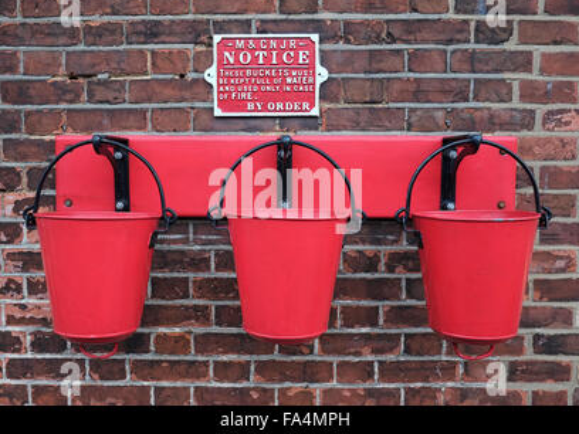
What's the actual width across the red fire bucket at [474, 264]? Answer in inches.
9.9
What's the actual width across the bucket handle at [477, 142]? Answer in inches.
12.6
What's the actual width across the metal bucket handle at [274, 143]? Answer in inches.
11.6
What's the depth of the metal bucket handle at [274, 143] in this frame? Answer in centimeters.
157.1
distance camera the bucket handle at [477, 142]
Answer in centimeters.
156.3
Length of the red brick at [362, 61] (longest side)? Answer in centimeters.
22.5
